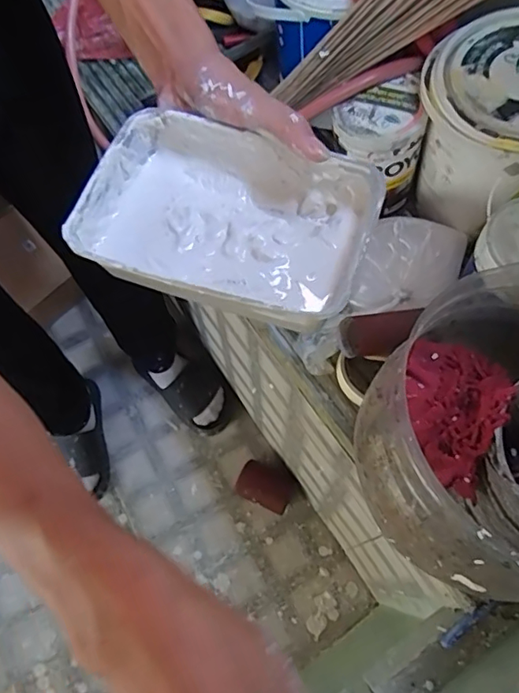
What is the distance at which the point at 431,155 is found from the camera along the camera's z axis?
59.3 cm

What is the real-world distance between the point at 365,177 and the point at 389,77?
13.72 inches

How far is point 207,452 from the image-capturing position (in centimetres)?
112.5

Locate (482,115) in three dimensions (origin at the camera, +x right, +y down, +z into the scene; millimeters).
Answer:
(218, -226, 511)

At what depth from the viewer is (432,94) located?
0.540 meters

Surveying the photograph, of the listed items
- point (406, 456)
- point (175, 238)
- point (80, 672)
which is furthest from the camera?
point (80, 672)

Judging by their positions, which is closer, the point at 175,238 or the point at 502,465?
the point at 175,238

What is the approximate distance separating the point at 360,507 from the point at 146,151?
21.33 inches

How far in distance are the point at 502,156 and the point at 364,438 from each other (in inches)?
12.17

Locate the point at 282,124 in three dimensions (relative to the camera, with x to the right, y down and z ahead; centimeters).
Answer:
(1.4, -13.0, 30.7)

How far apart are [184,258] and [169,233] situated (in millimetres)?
21

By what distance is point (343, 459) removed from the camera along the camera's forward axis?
2.049 feet

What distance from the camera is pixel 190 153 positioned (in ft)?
1.149

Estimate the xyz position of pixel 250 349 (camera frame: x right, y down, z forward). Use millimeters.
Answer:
(-13, 4, 743)

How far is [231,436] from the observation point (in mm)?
1132

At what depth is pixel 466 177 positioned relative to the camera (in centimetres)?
57.1

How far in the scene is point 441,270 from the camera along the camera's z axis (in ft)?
1.814

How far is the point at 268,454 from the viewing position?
1112 mm

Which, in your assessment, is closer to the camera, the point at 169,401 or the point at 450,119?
the point at 450,119

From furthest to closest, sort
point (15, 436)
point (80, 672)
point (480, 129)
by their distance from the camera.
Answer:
point (80, 672), point (480, 129), point (15, 436)

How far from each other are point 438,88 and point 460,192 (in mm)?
116

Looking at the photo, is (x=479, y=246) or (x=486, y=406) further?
(x=479, y=246)

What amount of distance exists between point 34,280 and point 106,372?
268 millimetres
